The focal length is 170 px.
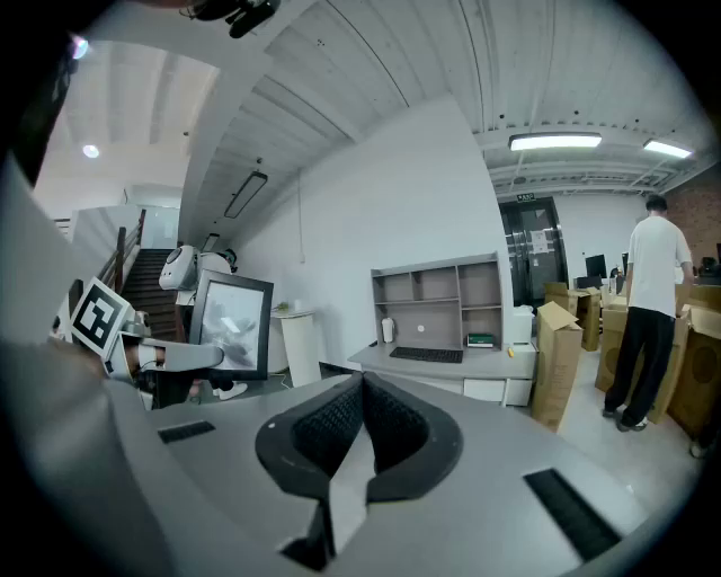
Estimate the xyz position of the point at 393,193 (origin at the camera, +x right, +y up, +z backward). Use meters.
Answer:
(0.271, 0.798, -1.321)

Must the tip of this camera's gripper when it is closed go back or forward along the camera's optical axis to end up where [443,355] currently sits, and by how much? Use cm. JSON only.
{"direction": "forward", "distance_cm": 81.8}

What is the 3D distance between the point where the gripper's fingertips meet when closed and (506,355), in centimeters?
110.2

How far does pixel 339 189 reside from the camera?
1651 millimetres

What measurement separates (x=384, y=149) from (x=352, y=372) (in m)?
2.227

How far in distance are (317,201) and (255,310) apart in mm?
1960

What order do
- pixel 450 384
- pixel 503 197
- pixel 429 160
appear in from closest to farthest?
pixel 450 384 → pixel 429 160 → pixel 503 197

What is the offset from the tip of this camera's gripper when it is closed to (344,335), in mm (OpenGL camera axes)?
(-171, -430, -1570)

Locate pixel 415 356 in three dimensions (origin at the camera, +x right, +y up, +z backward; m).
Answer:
(0.332, -0.431, -0.990)

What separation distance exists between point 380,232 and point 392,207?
0.767 feet

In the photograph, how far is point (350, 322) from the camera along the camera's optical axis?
1.625 metres

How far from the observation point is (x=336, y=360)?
176.3cm

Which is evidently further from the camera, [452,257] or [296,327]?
[296,327]

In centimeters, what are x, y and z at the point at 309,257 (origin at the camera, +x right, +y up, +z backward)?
(-61.6, 35.2, -193.2)

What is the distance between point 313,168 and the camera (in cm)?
188.1

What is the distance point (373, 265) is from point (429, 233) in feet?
1.745

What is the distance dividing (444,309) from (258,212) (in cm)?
339.5

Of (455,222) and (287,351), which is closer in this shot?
(455,222)

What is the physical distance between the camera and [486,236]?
0.966 meters

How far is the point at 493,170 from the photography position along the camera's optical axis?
73.13 inches

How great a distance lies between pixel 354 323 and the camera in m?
1.602

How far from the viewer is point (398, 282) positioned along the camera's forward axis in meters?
1.339

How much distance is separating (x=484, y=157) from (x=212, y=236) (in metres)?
5.002

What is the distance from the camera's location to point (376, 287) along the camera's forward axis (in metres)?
1.355

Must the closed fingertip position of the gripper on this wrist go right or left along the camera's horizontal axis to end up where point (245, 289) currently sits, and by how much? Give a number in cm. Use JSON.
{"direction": "left", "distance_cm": 16.9}

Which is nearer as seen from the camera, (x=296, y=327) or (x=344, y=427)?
(x=344, y=427)

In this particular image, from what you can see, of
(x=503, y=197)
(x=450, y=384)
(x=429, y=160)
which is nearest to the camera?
(x=450, y=384)
